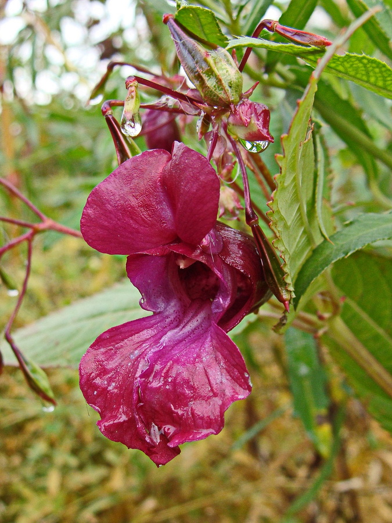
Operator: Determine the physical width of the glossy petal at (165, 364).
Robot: 1.9 centimeters.
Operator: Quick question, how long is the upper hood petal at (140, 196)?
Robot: 1.7 centimeters.
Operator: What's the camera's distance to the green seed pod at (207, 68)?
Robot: 8.2 centimeters.
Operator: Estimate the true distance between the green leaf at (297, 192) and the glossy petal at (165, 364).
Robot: 2.9 centimeters.
